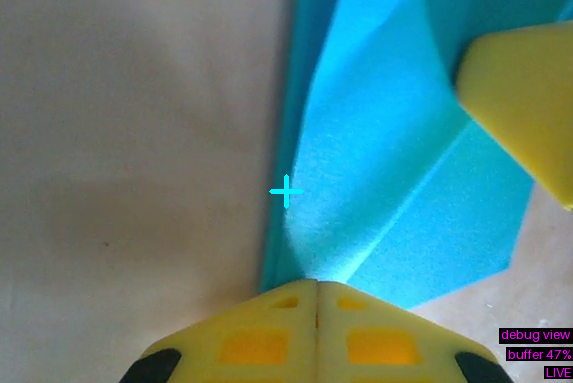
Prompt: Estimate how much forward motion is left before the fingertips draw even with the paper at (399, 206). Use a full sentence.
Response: Ignoring sideways offset, the paper at (399, 206) is ahead of the fingertips along the gripper's axis by 19 mm.

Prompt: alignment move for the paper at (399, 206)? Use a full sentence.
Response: The gripper is lined up with the paper at (399, 206) once it moves 19 mm right and 12 mm up.

